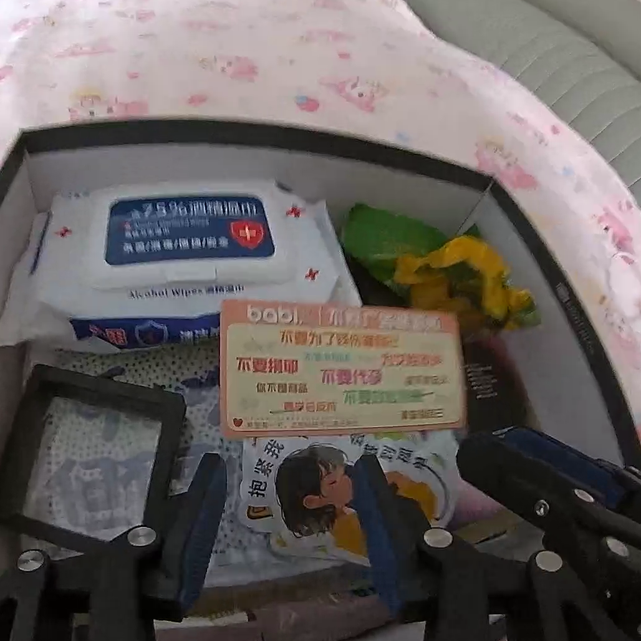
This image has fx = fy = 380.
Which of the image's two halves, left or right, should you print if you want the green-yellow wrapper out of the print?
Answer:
left
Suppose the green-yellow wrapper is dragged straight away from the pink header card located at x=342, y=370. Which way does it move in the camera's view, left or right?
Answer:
right
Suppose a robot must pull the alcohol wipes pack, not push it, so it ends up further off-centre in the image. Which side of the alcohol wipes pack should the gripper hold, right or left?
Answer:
left
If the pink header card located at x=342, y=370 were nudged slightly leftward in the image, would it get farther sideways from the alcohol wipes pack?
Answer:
no
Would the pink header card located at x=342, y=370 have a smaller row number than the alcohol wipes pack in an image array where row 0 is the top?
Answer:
no
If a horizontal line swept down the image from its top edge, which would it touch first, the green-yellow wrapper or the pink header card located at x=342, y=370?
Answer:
the green-yellow wrapper
